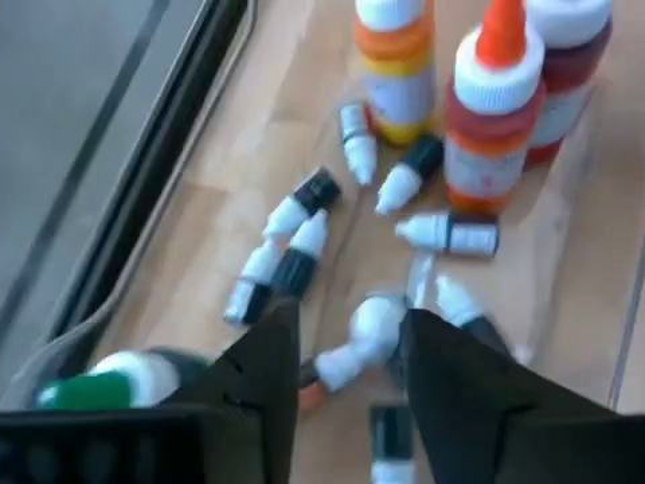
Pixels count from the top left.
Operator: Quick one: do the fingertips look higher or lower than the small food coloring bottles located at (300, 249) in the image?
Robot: Lower.
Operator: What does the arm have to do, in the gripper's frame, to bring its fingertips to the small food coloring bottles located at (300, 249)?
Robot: Left: 1.9 cm / down: 2.9 cm / forward: 13.2 cm.
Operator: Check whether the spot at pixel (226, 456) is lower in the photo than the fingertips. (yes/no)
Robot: Yes.
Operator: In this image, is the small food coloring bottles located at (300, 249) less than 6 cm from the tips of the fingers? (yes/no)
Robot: No.
